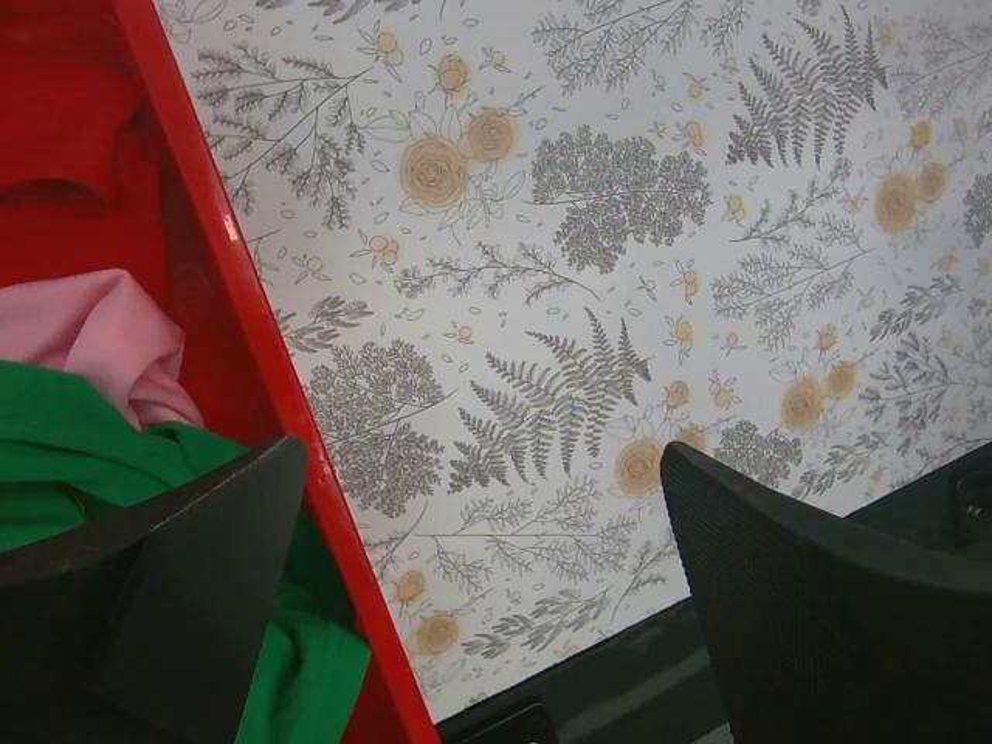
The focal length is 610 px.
jaw tip to the green shirt near (78, 450) distance = 160 mm
the pink shirt near (93, 332) distance from lens = 245 mm
lateral gap to the pink shirt near (93, 332) = left 158 mm
